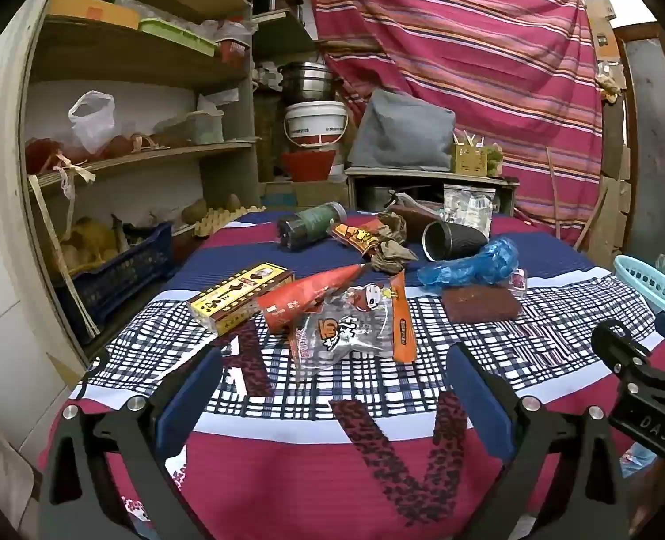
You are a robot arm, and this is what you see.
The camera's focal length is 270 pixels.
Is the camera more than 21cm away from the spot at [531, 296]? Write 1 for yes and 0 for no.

1

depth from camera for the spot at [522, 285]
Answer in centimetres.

~27.8cm

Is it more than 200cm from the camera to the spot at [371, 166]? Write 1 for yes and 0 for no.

0

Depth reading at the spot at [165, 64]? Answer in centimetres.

~49.3cm

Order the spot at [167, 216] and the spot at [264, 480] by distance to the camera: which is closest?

The spot at [264, 480]

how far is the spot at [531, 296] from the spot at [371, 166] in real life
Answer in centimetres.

~109.1cm

